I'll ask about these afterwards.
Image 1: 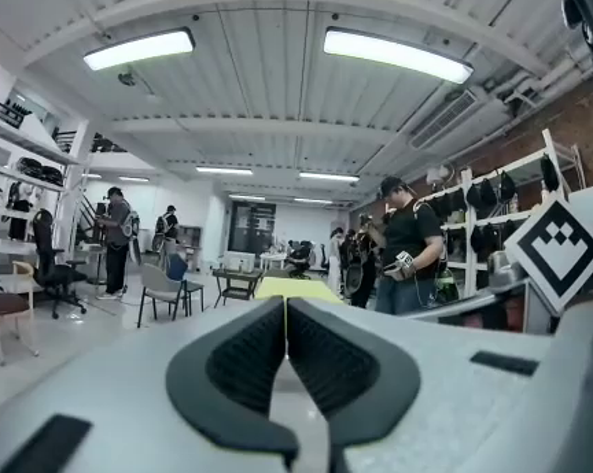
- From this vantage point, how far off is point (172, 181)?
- 4.44 m
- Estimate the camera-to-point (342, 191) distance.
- 4.65 m
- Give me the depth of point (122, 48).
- 0.90 m
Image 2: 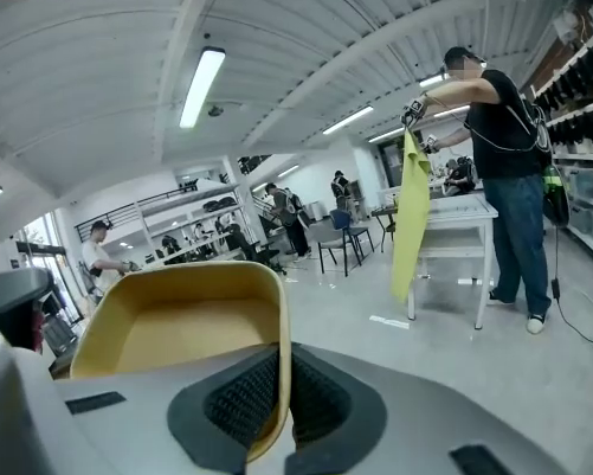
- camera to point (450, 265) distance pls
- 1.68 m
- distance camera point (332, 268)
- 2.73 m
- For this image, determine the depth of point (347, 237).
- 2.73 m
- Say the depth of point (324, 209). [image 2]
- 5.62 m
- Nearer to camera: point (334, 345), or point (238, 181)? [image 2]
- point (334, 345)
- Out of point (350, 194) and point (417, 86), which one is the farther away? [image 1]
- point (350, 194)
